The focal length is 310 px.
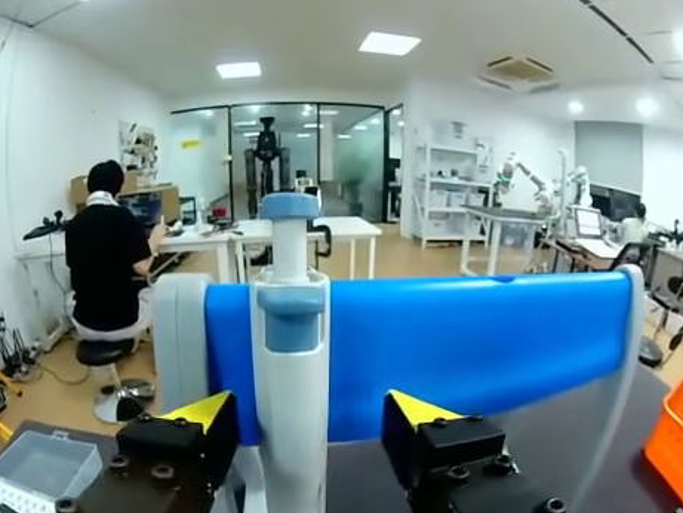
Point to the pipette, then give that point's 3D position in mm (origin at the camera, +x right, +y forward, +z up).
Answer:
[291,338], at (-14, 84, -23)

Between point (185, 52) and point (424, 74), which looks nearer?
point (185, 52)

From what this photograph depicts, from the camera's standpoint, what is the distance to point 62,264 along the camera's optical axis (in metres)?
1.803

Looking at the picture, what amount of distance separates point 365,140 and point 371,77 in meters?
1.315

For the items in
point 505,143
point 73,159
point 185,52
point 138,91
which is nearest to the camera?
point 73,159

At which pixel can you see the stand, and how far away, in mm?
(488, 344), 129 mm

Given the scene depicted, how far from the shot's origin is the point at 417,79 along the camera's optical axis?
4009 mm

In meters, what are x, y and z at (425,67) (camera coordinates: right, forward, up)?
(1.209, 3.648, 2.588)

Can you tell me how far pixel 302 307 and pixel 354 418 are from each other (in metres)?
0.067

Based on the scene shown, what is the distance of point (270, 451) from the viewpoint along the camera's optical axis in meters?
0.087

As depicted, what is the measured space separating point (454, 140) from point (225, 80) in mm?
3630

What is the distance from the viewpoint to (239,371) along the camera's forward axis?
11.1 centimetres

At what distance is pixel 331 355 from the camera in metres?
0.118

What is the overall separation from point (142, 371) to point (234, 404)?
1.878 metres

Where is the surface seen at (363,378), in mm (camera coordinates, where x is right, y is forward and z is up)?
(10, 120, -49)

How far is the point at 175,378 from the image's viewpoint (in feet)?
0.327

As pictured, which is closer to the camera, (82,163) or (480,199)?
(82,163)

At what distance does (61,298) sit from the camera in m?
1.775

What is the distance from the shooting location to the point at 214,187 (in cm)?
528.2
